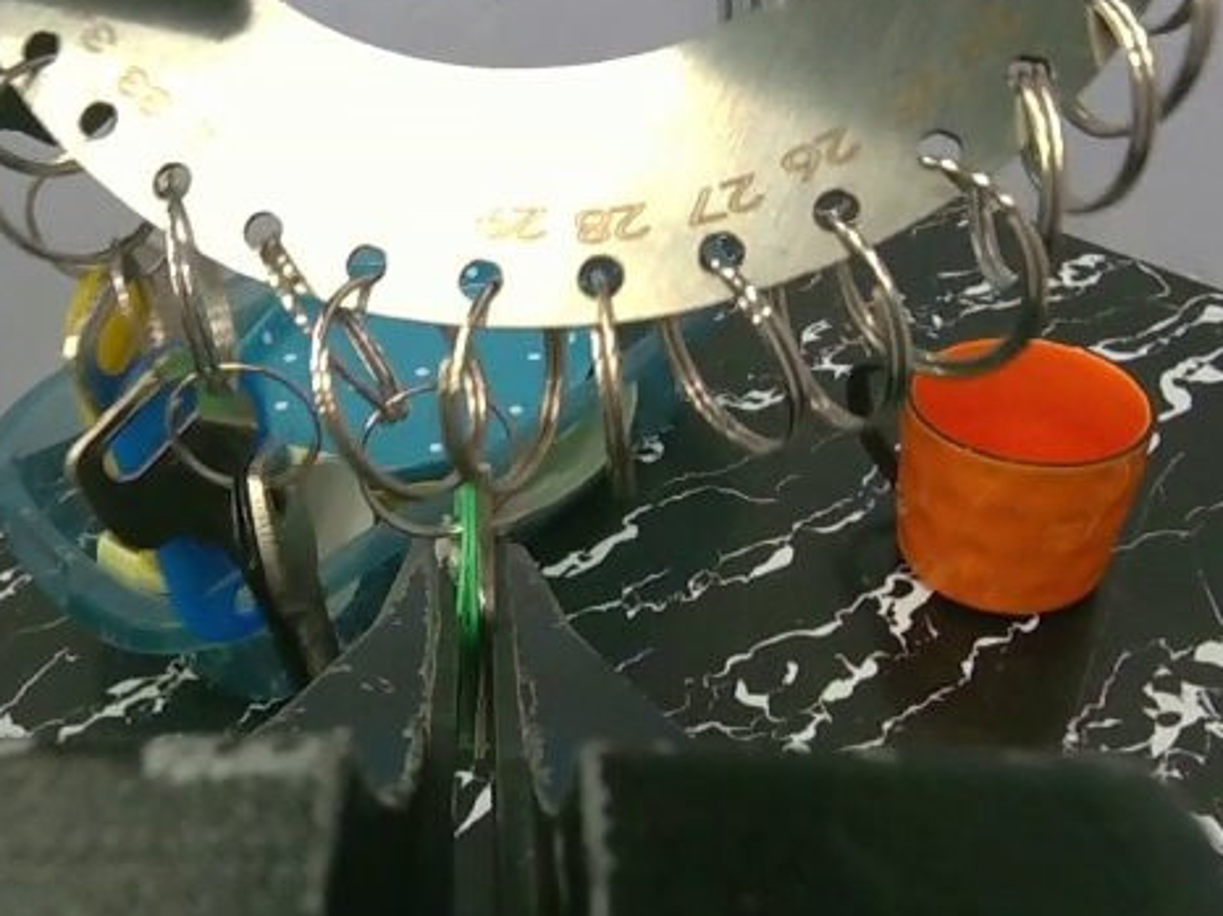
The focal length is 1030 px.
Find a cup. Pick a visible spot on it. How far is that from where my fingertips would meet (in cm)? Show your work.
Where the fingertips would meet: pixel (473, 568), depth: about 14.9 cm
Cup: pixel (1014, 473), depth: about 37.4 cm
Forward = object depth - fingertip depth = 37.4 - 14.9 = 22.5 cm
Right of the fingertips: about 19.5 cm
Down from the fingertips: about -0.5 cm
Straight-line distance = sqrt(forward^2 + right^2 + down^2) = sqrt(22.5^2 + 19.5^2 + (-0.5)^2) = 29.8 cm
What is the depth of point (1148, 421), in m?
0.378
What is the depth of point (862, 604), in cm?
43.9
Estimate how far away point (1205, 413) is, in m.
0.500
